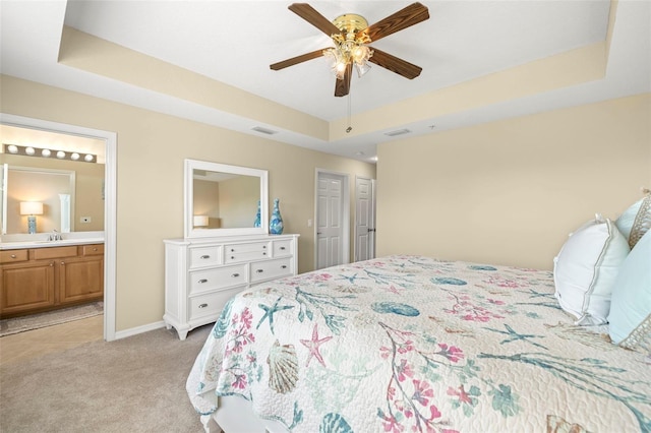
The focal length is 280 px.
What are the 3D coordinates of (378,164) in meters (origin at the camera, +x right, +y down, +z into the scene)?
(0.83, -0.81, 4.33)

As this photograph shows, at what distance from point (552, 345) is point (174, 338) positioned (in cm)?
295

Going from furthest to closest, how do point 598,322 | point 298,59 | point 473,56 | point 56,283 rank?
1. point 56,283
2. point 473,56
3. point 298,59
4. point 598,322

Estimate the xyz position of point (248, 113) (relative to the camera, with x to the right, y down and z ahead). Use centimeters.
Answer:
(-86, -115, 312)

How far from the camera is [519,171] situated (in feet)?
10.2

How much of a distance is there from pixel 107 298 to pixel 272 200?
2136mm

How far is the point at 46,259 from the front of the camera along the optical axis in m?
3.29

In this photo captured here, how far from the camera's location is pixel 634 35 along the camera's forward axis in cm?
171

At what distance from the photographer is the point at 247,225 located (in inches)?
145

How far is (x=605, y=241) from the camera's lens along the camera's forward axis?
109 centimetres

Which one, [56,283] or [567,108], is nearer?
[567,108]

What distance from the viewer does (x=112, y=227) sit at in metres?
2.69

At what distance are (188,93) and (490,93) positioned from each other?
9.56 feet

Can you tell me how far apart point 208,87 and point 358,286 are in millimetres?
2469

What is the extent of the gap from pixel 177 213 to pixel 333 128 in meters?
2.38

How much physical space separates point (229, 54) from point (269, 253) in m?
2.13

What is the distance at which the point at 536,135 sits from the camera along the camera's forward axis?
118 inches

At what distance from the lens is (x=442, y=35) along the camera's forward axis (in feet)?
6.95

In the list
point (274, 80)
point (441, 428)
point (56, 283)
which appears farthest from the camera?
point (56, 283)

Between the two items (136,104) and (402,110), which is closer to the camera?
(136,104)

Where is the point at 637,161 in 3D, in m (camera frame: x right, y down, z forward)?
(2.83, -0.50, 2.53)

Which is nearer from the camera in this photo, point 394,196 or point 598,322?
point 598,322

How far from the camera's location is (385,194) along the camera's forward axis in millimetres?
4270
